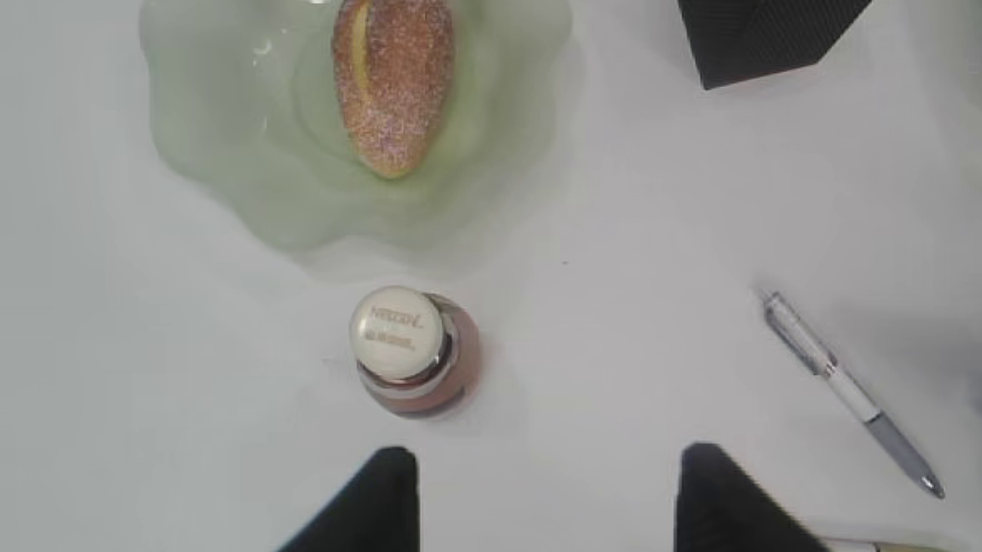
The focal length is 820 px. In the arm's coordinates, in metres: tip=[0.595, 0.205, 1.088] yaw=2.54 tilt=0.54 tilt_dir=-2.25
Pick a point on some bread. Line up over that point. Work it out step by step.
Bread: pixel (394, 40)
Going straight down, the gripper lands at: (511, 453)
Error right in the picture ≈ -0.062 m
Error up in the picture ≈ 0.204 m
Picture right, in the arm's axes = (cos(yaw), sin(yaw)) = (cos(2.54), sin(2.54)) = (-0.824, 0.566)
Picture up, in the arm's axes = (-sin(yaw), cos(yaw)) = (-0.566, -0.824)
Move = error right × picture right + error up × picture up = -0.062 × (-0.824, 0.566) + 0.204 × (-0.566, -0.824) = (-0.064, -0.203) m
Target = tip + move = (0.595, 0.205) + (-0.064, -0.203) = (0.531, 0.002) m
Distance to move = √((-0.064)² + (-0.203)²) = 0.213 m
Lined up before the move (within 0.02 m)? 0.213 ≥ 0.02, so no
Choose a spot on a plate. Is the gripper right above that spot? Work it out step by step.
Plate: pixel (239, 14)
Going straight down, the gripper lands at: (511, 453)
Error right in the picture ≈ -0.154 m
Error up in the picture ≈ 0.238 m
Picture right, in the arm's axes = (cos(yaw), sin(yaw)) = (cos(2.54), sin(2.54)) = (-0.824, 0.566)
Picture up, in the arm's axes = (-sin(yaw), cos(yaw)) = (-0.566, -0.824)
Move = error right × picture right + error up × picture up = -0.154 × (-0.824, 0.566) + 0.238 × (-0.566, -0.824) = (-0.008, -0.283) m
Target = tip + move = (0.595, 0.205) + (-0.008, -0.283) = (0.587, -0.078) m
Distance to move = √((-0.008)² + (-0.283)²) = 0.283 m
Lined up (within 0.02 m)? 0.283 ≥ 0.02, so no
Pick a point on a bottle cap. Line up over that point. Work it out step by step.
Bottle cap: pixel (397, 327)
Going straight down, the gripper lands at: (511, 453)
Error right in the picture ≈ -0.043 m
Error up in the picture ≈ 0.047 m
Picture right, in the arm's axes = (cos(yaw), sin(yaw)) = (cos(2.54), sin(2.54)) = (-0.824, 0.566)
Picture up, in the arm's axes = (-sin(yaw), cos(yaw)) = (-0.566, -0.824)
Move = error right × picture right + error up × picture up = -0.043 × (-0.824, 0.566) + 0.047 × (-0.566, -0.824) = (0.009, -0.063) m
Target = tip + move = (0.595, 0.205) + (0.009, -0.063) = (0.604, 0.142) m
Distance to move = √(0.009² + (-0.063)²) = 0.064 m
Lined up before the move (within 0.02 m)? 0.064 ≥ 0.02, so no
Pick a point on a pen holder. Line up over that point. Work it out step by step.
Pen holder: pixel (754, 22)
Going straight down, the gripper lands at: (511, 453)
Error right in the picture ≈ 0.114 m
Error up in the picture ≈ 0.210 m
Picture right, in the arm's axes = (cos(yaw), sin(yaw)) = (cos(2.54), sin(2.54)) = (-0.824, 0.566)
Picture up, in the arm's axes = (-sin(yaw), cos(yaw)) = (-0.566, -0.824)
Move = error right × picture right + error up × picture up = 0.114 × (-0.824, 0.566) + 0.210 × (-0.566, -0.824) = (-0.213, -0.109) m
Target = tip + move = (0.595, 0.205) + (-0.213, -0.109) = (0.382, 0.096) m
Distance to move = √((-0.213)² + (-0.109)²) = 0.239 m
Lined up before the move (within 0.02 m)? 0.239 ≥ 0.02, so no
